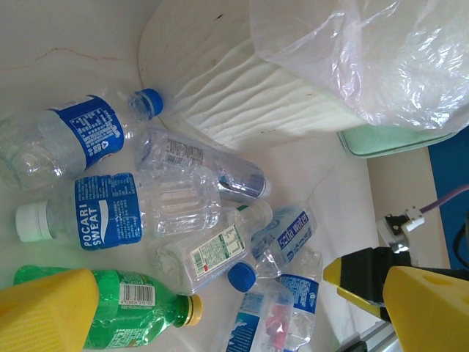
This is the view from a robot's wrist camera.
Which side of the photo is the Pocari bottle @ column 106, row 210 on, left or right? Answer: left
If this image were projected onto a thin translucent screen, which side of the blue cap @ column 242, row 275 would the Pocari bottle @ column 106, row 210 seem to be on, right or left, to someone standing beside the projector? Answer: left
If this image loads line by line from the top down, which of the Pocari bottle @ column 106, row 210 or the blue cap @ column 242, row 275 appears on screen first? Answer: the Pocari bottle
